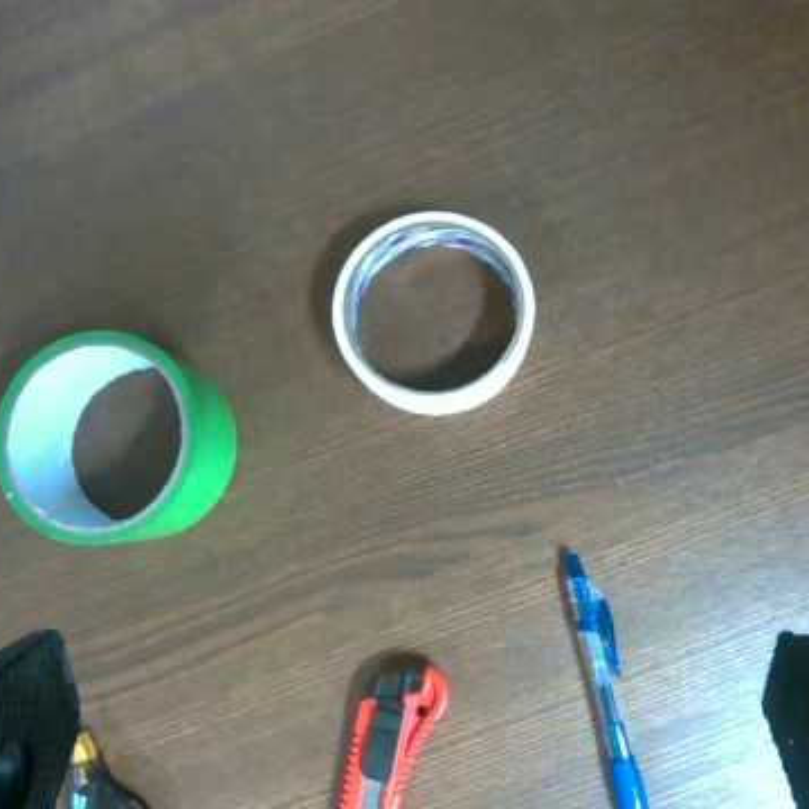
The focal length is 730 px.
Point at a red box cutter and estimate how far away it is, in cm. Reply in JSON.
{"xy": [405, 697], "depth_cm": 31.6}
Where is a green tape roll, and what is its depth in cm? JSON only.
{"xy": [91, 358], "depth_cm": 32.4}
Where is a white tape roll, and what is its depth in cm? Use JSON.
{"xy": [430, 228], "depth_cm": 33.9}
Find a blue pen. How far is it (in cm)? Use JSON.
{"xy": [592, 605], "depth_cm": 32.0}
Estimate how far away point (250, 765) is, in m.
0.326
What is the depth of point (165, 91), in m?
0.382
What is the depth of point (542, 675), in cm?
32.4
